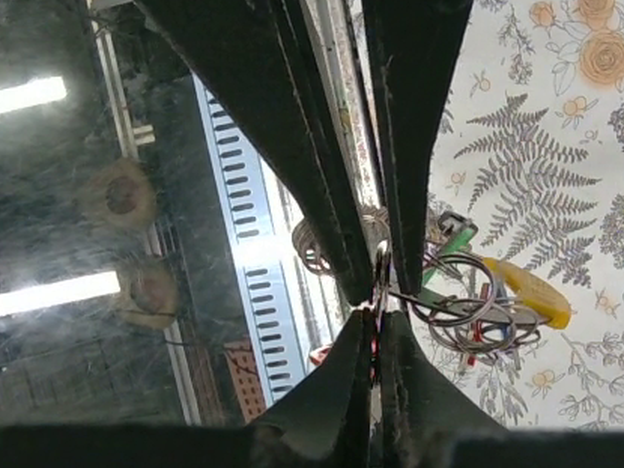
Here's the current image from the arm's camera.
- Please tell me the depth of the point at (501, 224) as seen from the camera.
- Around 44.5 cm
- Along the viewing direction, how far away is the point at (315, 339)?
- Around 49.1 cm
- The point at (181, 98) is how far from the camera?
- Around 49.3 cm
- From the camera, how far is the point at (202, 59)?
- Around 9.0 cm
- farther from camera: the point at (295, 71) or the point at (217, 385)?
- The point at (217, 385)
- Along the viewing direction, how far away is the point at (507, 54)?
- Around 43.0 cm
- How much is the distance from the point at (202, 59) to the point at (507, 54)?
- Around 39.2 cm
